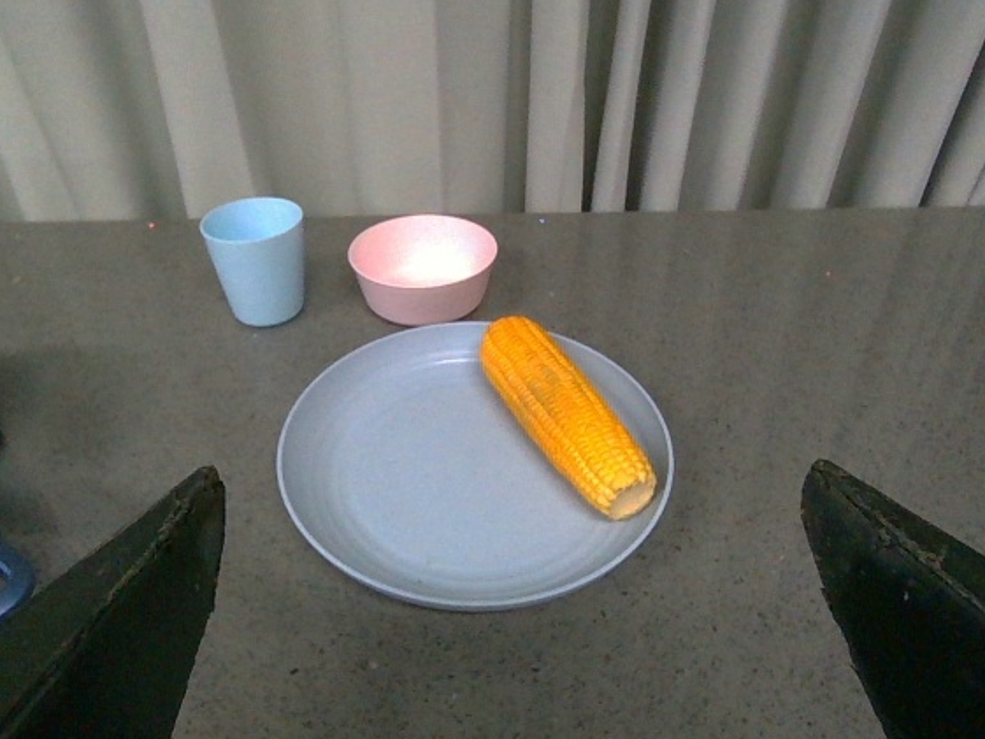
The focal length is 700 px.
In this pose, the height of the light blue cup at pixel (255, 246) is 3 in.
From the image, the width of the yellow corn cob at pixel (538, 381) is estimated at 2 in.
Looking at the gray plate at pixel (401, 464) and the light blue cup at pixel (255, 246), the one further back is the light blue cup.
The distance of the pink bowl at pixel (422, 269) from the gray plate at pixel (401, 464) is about 9 in.
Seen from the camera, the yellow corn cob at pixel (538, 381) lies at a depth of 16 in.
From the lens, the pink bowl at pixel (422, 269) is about 24 in away.
